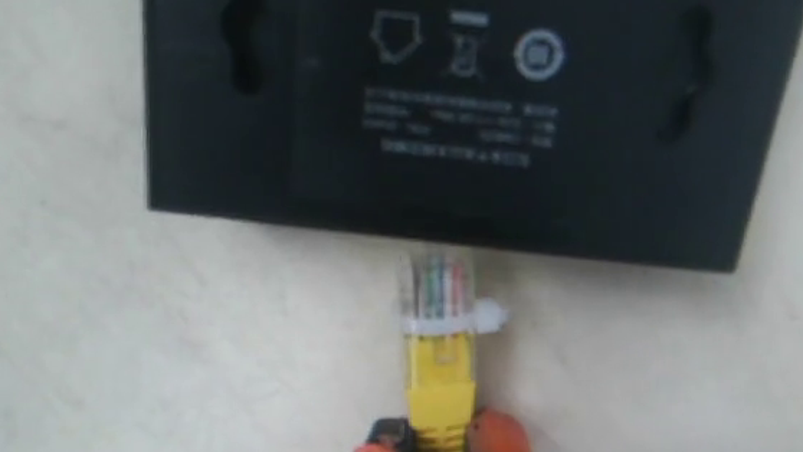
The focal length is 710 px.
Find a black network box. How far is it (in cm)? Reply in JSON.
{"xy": [477, 95], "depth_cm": 9.2}
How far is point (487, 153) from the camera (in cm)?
9.4
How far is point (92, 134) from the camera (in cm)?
11.6
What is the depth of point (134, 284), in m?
0.125
